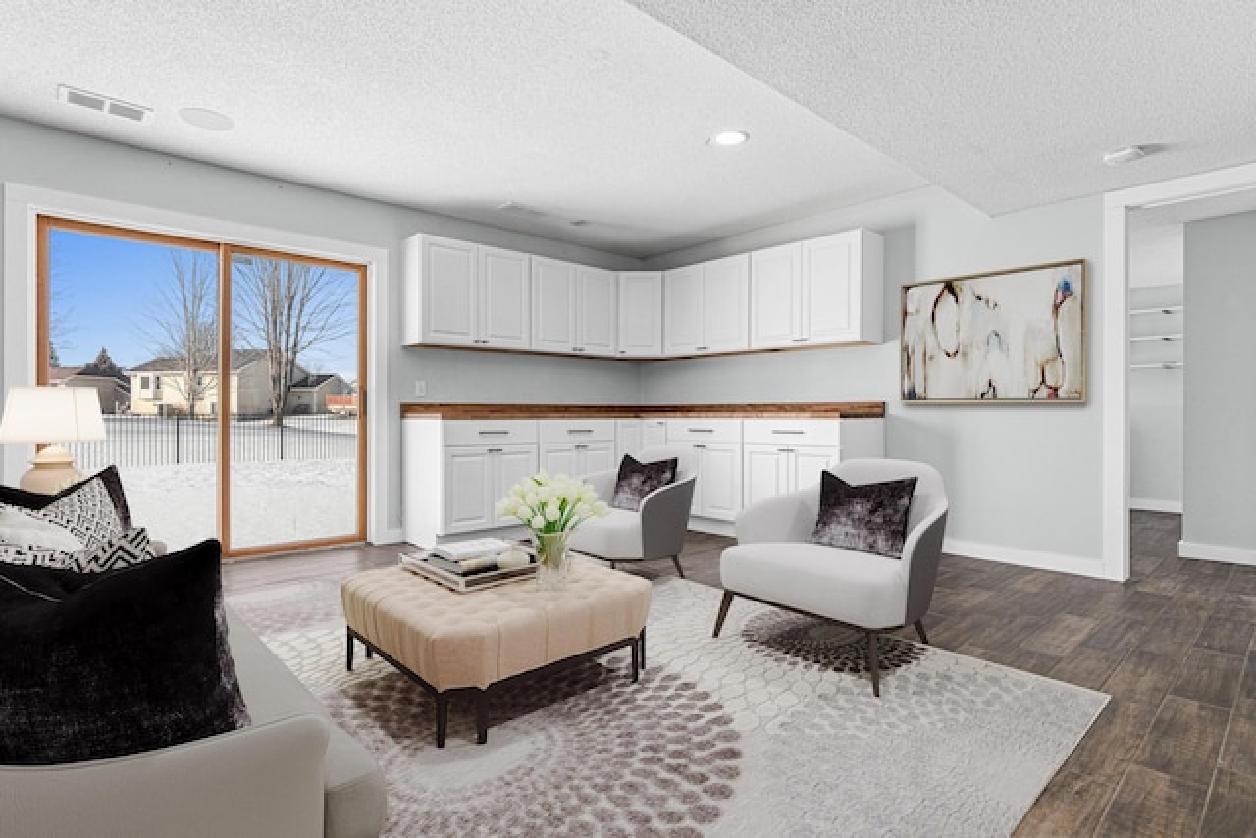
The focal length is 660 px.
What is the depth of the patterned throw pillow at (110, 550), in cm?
113.1
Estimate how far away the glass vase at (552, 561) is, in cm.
234.8
